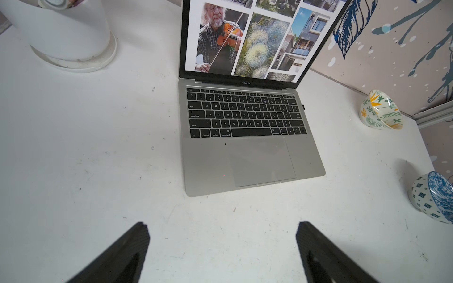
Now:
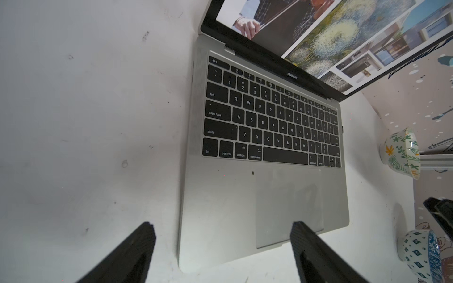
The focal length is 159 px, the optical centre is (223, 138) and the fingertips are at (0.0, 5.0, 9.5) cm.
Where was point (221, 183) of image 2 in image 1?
[205, 151]
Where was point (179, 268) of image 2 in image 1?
[187, 196]
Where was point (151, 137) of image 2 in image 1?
[162, 134]
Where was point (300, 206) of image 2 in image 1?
[271, 163]
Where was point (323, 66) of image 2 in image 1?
[262, 70]
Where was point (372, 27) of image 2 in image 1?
[274, 41]
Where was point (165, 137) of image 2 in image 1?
[170, 133]
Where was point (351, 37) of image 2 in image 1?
[266, 50]
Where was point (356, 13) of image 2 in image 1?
[258, 39]
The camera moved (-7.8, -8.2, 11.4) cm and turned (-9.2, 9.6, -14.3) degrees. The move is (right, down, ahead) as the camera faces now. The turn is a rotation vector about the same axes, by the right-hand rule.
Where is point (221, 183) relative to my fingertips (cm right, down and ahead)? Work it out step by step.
Same point in image 1: (205, 151)
Lens distortion: small
Corrected for the turn = (205, 151) rotated by (9.2, -9.6, 14.3) degrees = (178, 117)
Shift in y = 117 - 183 = -66 px
Pixels from centre = 117 - 138 = -21 px
Depth = (focal length × move down - pixels from centre × move ahead) / shift = (159 × (-8.2) - (-21) × 11.4) / (-66) = (-1303.8 - (-239.4)) / (-66) = -1064.4 / (-66) = 16.1 cm
Right of the camera ≈ -0.3 cm
Down from the camera ≈ 4.3 cm
From the fingertips = (right, down, depth) - fingertips = (-0.3, 4.3, 16.1) - (0.0, 5.0, 9.5) = (-0.3, -0.7, 6.6) cm
Would the fingertips close on that exact spot? no
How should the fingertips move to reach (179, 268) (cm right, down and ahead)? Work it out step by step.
Same point in image 1: (187, 196)
Lens distortion: small
Corrected for the turn = (187, 196) rotated by (9.2, -9.6, 14.3) degrees = (149, 157)
Shift in y = 157 - 268 = -111 px
Pixels from centre = 157 - 138 = 19 px
Depth = (focal length × move down - pixels from centre × move ahead) / shift = (159 × (-8.2) - 19 × 11.4) / (-111) = (-1303.8 - 216.6) / (-111) = -1520.4 / (-111) = 13.7 cm
Right of the camera ≈ -3.8 cm
Down from the camera ≈ 10.5 cm
From the fingertips = (right, down, depth) - fingertips = (-3.8, 10.5, 13.7) - (0.0, 5.0, 9.5) = (-3.8, 5.5, 4.2) cm
Would the fingertips close on that exact spot? no
